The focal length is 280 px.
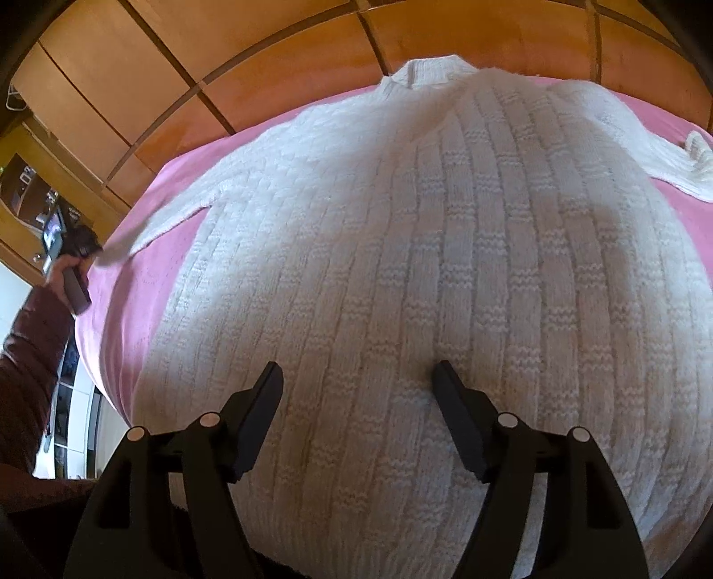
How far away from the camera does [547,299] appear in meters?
0.103

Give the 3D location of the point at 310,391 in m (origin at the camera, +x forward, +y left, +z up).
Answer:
(0.136, 0.023, -0.049)

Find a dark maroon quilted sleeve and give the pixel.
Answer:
(30,352)

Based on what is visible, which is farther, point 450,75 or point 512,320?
point 450,75

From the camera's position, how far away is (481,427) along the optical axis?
0.072 m

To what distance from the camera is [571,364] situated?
0.088 meters

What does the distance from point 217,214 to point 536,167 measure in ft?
0.973

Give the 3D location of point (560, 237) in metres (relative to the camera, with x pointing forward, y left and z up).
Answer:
(0.107, -0.102, 0.029)

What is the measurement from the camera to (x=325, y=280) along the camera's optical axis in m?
0.165

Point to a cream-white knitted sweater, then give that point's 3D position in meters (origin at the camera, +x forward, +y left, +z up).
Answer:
(445, 249), at (0.139, -0.047, 0.025)

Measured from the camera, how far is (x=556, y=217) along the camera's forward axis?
0.111 m

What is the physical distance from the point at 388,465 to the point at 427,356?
0.054 meters

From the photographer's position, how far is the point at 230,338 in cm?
17.3

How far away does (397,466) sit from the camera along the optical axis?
10.4 cm

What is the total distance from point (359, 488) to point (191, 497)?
0.275 feet

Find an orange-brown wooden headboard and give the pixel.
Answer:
(276, 57)

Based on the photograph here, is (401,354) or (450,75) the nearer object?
(401,354)

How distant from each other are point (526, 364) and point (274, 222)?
204mm

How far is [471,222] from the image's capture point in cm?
13.9

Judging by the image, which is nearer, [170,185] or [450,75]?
[450,75]
